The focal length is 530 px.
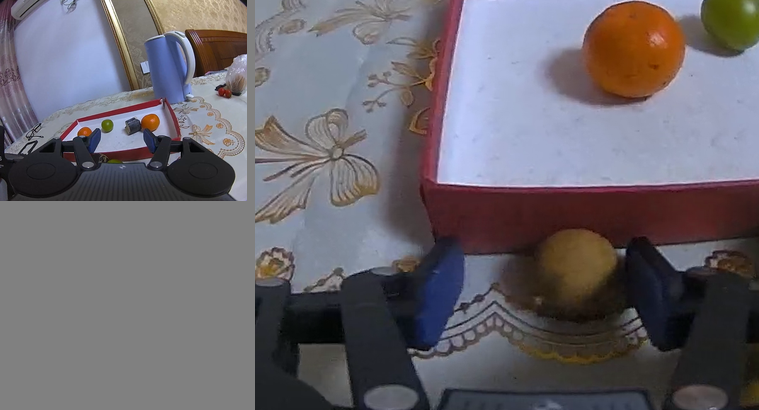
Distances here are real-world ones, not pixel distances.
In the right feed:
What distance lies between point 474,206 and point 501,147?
58 mm

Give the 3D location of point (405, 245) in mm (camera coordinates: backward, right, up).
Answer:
(-179, -35, -14)

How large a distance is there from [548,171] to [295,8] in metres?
0.214

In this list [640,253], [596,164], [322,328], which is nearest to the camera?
[322,328]

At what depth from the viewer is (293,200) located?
0.194 metres

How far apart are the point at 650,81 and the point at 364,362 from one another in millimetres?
171

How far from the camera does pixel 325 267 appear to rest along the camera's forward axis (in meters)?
0.173

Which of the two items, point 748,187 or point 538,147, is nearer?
point 748,187

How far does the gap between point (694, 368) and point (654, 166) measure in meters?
0.136

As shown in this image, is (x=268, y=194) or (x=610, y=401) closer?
(x=610, y=401)

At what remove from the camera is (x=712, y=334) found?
0.256 ft

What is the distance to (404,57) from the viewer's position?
254 millimetres

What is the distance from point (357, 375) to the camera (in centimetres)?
7.1

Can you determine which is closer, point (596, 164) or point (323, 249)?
point (323, 249)

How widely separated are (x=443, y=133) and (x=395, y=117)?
3.4cm

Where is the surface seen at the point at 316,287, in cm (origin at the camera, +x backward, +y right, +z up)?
(-16.8, -6.3, -2.9)

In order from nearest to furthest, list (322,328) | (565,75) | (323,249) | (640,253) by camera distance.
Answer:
(322,328) < (640,253) < (323,249) < (565,75)

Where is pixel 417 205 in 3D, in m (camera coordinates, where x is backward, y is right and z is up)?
(-0.190, -0.032, -0.001)

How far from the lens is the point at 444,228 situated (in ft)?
0.548

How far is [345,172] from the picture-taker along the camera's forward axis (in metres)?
0.203

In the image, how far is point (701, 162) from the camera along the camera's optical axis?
19.7 centimetres

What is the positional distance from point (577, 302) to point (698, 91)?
0.424 ft

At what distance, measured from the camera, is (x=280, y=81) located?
24.8 cm
